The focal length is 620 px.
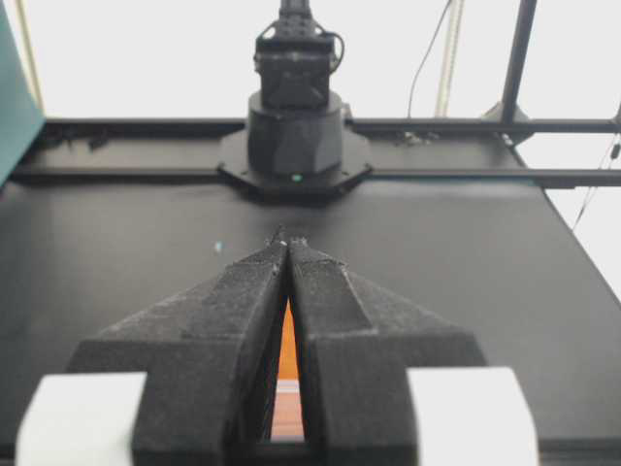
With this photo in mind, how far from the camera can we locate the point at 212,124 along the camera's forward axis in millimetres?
849

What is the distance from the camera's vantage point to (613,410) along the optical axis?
0.420 metres

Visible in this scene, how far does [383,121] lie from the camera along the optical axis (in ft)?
2.816

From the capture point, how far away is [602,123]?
0.878 meters

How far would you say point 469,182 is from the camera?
72.8 cm

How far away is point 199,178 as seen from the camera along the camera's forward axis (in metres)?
0.720

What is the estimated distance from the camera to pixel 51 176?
722mm

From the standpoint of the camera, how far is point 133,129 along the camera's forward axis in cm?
84.8

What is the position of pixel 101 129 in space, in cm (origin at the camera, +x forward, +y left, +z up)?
(84.7, 27.2, 13.7)

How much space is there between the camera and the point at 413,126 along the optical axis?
0.859 meters
